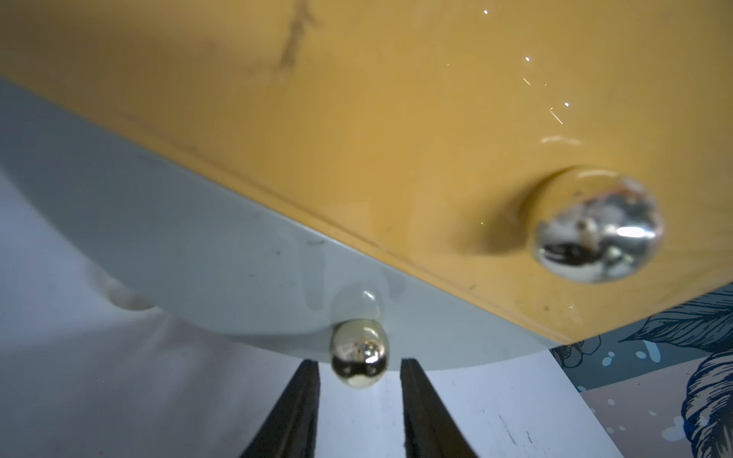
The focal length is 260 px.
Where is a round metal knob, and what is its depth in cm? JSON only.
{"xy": [360, 345], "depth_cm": 8.7}
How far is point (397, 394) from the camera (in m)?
0.168
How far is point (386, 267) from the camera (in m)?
0.073
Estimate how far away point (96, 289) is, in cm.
10.4
